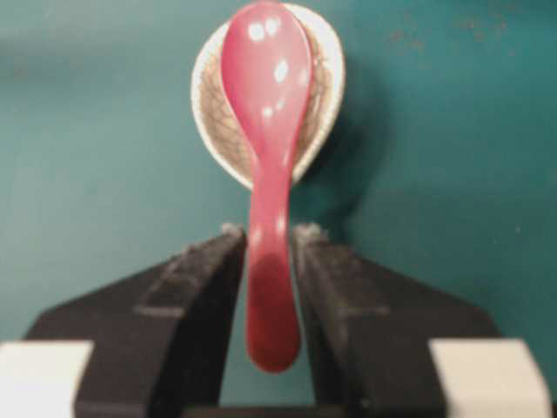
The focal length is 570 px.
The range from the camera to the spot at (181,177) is 0.25 m.
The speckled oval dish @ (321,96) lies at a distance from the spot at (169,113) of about 0.08 m.
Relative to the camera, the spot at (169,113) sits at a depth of 0.27 m.
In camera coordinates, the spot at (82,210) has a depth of 0.25 m.
